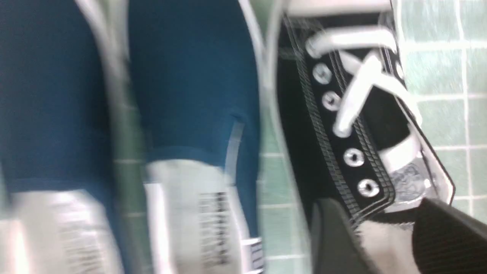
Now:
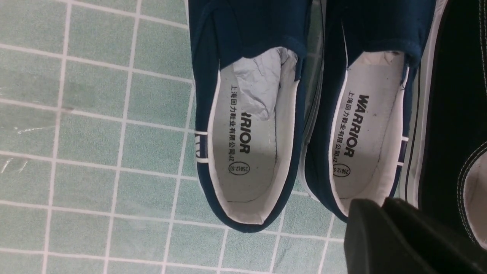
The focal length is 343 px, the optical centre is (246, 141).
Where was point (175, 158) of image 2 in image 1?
out of view
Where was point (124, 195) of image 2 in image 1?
out of view
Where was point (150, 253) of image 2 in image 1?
out of view
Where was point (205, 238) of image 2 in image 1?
out of view
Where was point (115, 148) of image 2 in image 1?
out of view
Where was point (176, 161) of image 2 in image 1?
out of view
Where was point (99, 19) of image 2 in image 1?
out of view
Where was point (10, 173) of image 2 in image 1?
out of view
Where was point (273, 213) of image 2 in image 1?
out of view
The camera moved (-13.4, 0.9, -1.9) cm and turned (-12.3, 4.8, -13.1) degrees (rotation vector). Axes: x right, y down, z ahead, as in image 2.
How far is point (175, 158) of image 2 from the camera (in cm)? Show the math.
Match in image 1: out of view, so can't triangulate
Depth by eye ≈ 28.8 cm
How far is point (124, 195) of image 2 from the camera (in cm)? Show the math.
Match in image 1: out of view, so can't triangulate
Depth by eye ≈ 28.8 cm
